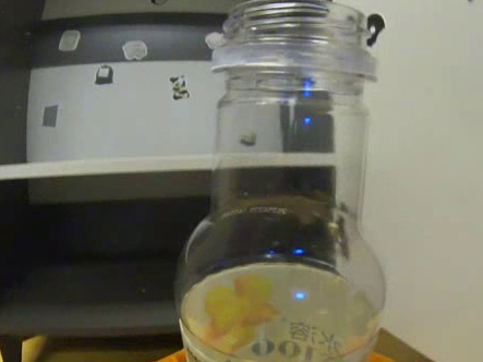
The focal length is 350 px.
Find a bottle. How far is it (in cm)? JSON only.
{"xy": [278, 285], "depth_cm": 8.3}
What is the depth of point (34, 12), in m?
0.43
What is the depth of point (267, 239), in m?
0.09
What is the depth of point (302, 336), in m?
0.08
